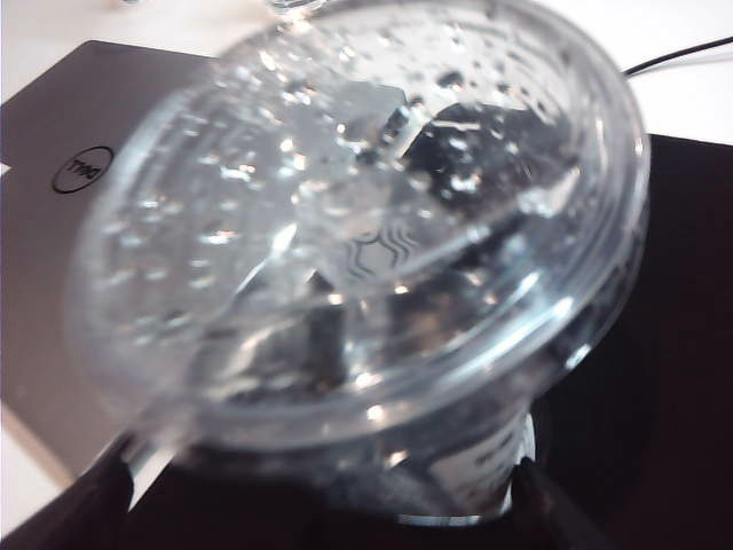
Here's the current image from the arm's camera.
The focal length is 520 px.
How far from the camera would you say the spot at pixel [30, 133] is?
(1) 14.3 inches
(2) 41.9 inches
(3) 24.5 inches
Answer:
(1) 14.3 inches
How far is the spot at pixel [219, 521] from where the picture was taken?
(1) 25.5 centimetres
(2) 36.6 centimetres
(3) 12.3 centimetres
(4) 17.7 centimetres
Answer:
(4) 17.7 centimetres
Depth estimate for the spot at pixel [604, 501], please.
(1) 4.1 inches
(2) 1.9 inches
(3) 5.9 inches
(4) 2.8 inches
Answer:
(3) 5.9 inches
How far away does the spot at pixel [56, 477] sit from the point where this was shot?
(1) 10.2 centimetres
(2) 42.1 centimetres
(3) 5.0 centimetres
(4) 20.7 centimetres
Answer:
(4) 20.7 centimetres
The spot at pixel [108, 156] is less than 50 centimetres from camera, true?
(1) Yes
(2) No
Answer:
(1) Yes
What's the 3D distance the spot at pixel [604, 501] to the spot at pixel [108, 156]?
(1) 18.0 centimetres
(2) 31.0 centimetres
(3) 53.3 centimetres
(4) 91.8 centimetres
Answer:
(2) 31.0 centimetres
